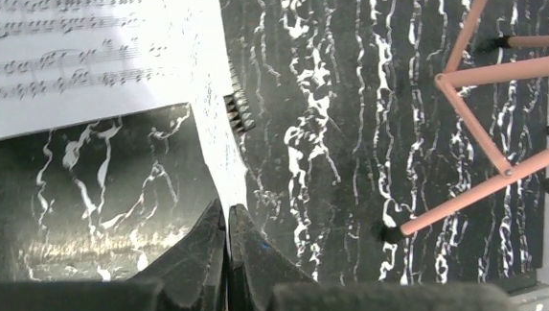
Input: What's the z-distance of the spot at (437, 52) from the camera? A rough figure will do.
Output: 568 mm, roughly.
Input: Guess how far the spot at (121, 97) is from the lens. A rough figure will do.
Output: Looks like 306 mm.
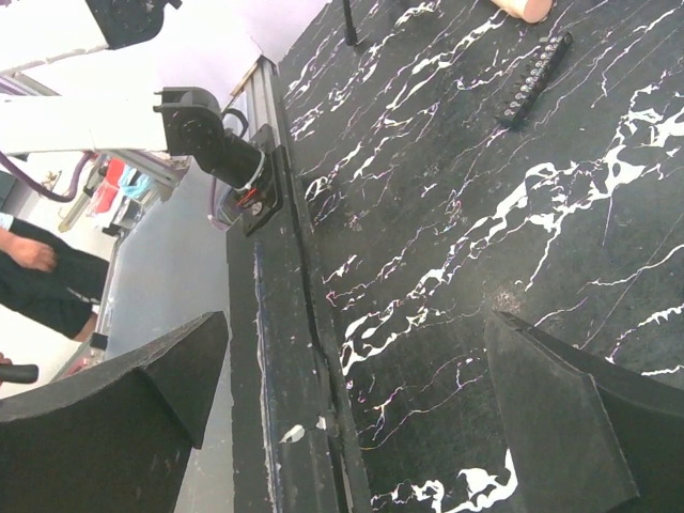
Input: What's the z-distance of the spot at (508, 231) from the camera? A rough figure will do.
Output: 308 mm, roughly.
Input: Guess how far the spot at (134, 32) is from the lens. A rough figure will do.
Output: Looks like 482 mm.
